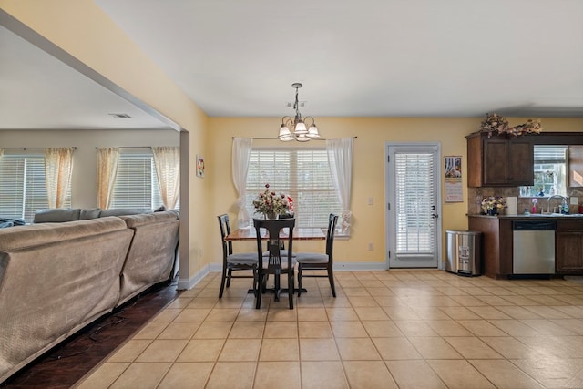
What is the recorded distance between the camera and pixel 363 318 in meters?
2.94

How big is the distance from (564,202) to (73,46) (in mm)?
6704

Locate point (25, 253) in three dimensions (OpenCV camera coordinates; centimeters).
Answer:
(-164, 37, 183)

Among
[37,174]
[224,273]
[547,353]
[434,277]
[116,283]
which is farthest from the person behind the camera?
[37,174]

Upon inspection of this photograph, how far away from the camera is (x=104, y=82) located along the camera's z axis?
2256mm

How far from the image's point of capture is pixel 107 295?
278 centimetres

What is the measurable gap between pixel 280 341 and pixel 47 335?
1703 millimetres

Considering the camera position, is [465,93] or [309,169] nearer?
[465,93]

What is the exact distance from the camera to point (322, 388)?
187 cm

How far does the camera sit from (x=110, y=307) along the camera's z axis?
2883mm

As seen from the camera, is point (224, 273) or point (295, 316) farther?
point (224, 273)

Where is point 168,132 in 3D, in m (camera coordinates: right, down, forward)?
(-2.46, -1.23, 5.88)

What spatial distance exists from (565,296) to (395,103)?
323 cm

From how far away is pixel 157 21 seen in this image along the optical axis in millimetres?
2299

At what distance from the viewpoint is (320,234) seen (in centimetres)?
341

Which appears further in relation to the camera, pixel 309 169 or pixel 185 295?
pixel 309 169

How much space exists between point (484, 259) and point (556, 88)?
2.52 metres

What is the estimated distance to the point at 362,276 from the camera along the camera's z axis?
455 centimetres

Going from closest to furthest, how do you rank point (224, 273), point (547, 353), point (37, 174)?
point (547, 353) → point (224, 273) → point (37, 174)

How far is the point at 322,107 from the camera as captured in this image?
4.43 m

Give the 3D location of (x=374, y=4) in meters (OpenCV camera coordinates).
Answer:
(0.60, -1.36, 2.11)

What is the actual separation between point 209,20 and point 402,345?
3.01m

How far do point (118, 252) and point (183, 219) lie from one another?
1155 millimetres
